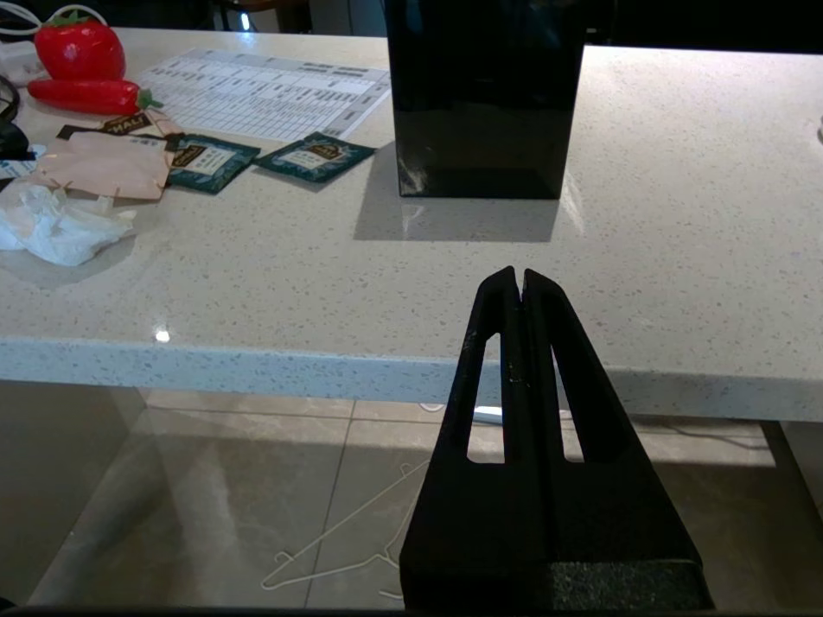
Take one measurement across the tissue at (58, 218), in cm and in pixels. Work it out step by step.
Real size ~ 4.8 cm
Edge pixels: (51, 261), (63, 191)
Size in pixels = sqrt((63 - 51)**2 + (261 - 191)**2) = 71 px
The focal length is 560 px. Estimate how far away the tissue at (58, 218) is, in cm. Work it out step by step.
Distance from the camera = focal length * real size / size in pixels = 560 * 4.8 / 71 = 37.9 cm
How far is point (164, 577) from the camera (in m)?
1.046
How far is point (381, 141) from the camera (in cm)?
51.7
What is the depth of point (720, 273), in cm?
38.3
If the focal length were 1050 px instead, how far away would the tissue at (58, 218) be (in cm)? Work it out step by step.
Distance from the camera = focal length * real size / size in pixels = 1050 * 4.8 / 71 = 71.0 cm
